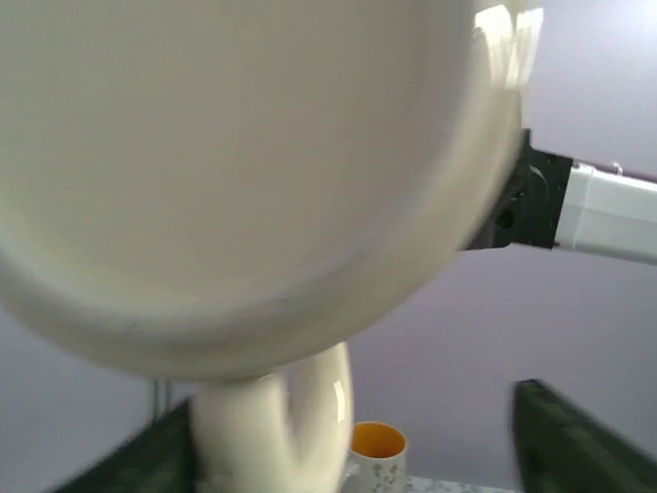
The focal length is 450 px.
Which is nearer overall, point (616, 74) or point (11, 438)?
point (11, 438)

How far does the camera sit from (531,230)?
0.25 m

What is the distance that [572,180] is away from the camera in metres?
0.25

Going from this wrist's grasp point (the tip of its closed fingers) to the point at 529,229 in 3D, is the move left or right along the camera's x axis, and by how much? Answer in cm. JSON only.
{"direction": "right", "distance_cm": 10.9}

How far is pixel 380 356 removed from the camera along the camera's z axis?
0.74 metres

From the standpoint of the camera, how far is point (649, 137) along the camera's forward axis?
613 millimetres

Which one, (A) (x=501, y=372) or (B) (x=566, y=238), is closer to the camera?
(B) (x=566, y=238)

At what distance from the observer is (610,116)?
61.8cm

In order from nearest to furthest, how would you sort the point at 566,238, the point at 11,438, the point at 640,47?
the point at 566,238
the point at 11,438
the point at 640,47

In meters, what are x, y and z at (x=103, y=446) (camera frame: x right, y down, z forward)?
(-0.337, 0.300, 0.691)

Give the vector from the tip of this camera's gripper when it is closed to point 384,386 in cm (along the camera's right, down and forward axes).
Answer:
(8.6, 20.2, 65.0)

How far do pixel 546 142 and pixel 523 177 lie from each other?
1.511ft

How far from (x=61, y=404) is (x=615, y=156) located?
2.754 feet

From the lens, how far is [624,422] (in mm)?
690

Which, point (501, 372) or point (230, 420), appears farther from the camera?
point (501, 372)

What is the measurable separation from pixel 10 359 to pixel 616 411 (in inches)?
33.60

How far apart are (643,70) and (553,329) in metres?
0.41

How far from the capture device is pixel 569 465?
2.58 inches

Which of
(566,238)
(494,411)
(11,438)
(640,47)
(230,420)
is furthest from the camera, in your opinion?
(494,411)

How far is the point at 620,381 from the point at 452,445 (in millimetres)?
295

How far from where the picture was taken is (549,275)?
682 mm

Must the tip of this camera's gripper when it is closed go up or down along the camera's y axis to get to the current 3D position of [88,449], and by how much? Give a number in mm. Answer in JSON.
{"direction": "down", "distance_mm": 255}

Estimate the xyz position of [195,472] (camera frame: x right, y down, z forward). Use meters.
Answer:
(-0.023, 0.040, 0.079)

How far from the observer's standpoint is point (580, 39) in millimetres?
611

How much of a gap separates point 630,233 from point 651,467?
0.876 feet

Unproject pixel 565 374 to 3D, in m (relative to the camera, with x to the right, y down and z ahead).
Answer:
(0.388, 0.209, 0.695)

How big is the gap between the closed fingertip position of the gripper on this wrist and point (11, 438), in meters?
0.60
